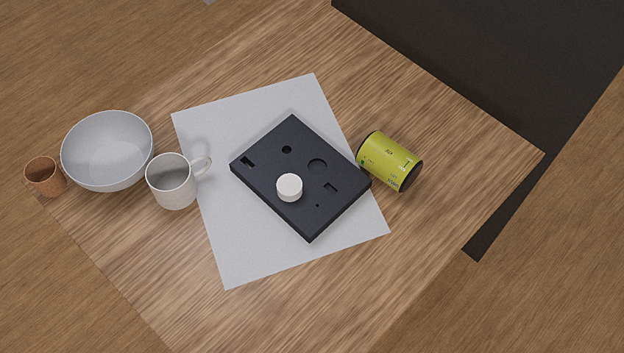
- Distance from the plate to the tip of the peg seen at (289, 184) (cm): 2.3 centimeters
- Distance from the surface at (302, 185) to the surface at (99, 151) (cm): 41.2 centimeters
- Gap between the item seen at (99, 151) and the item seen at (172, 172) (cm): 1.1 centimeters
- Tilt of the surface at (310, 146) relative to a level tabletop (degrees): 0 degrees
